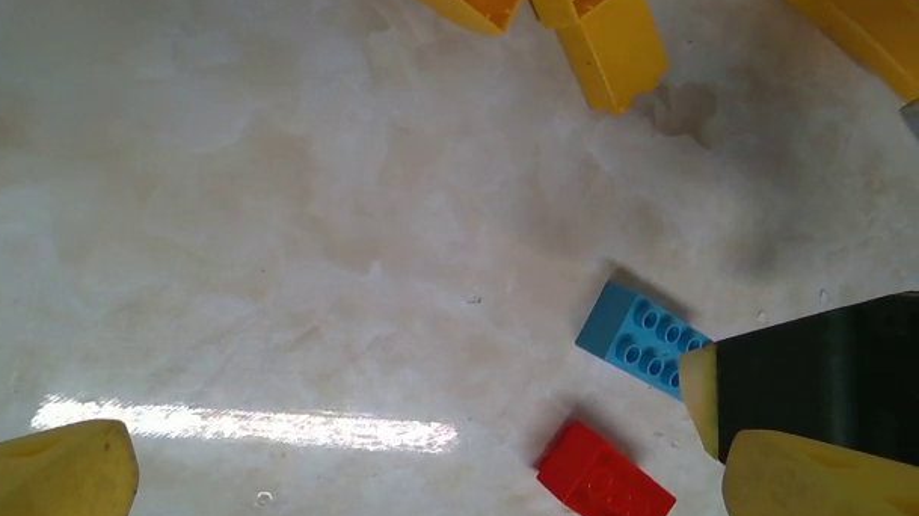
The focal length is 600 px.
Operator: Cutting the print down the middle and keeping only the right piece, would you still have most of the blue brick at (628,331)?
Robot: yes
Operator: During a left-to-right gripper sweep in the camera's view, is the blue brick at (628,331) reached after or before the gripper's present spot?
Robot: after
